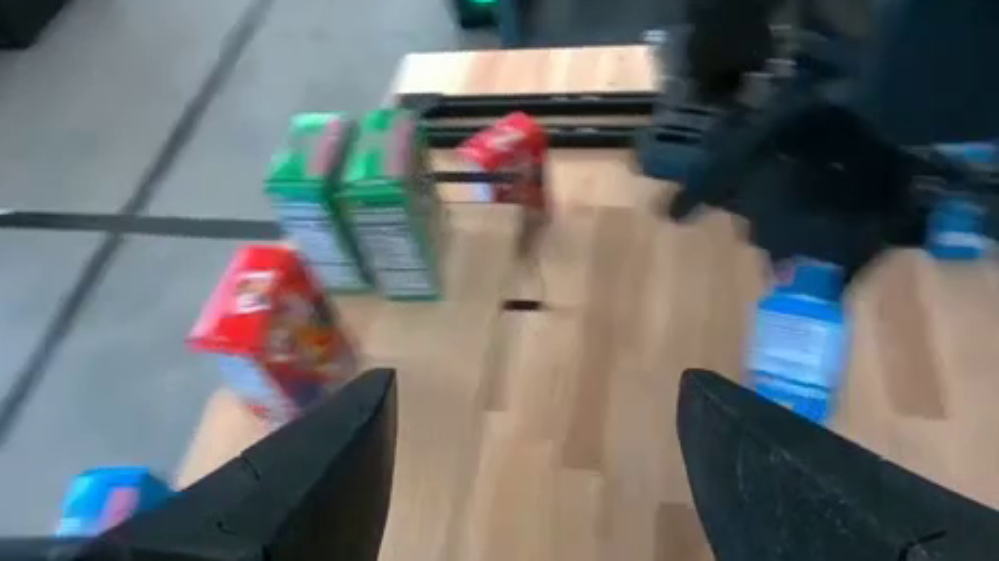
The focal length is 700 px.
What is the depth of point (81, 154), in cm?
240.7
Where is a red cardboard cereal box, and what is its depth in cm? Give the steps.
Pixel: (269, 330)
Edges: (226, 377), (320, 290)
Span in the image = √((320 - 226)² + (377 - 290)²) = 128 px
Physical span ≈ 7.6 cm
Depth = focal length · physical span / span in the image = 700 · 7.6 / 128 = 41.6 cm
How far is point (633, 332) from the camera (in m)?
0.646
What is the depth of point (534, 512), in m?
0.564
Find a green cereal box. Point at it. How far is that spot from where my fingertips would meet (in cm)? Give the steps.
Where the fingertips would meet: pixel (548, 403), depth ≈ 11.0 cm
Green cereal box: pixel (395, 211), depth ≈ 44.3 cm
Forward = object depth - fingertip depth = 44.3 - 11.0 = 33.3 cm
Right of the fingertips ≈ -6.5 cm
Down from the fingertips ≈ -6.3 cm
Total distance = √(forward² + right² + down²) = √(33.3² + (-6.5)² + (-6.3)²) = 34.5 cm
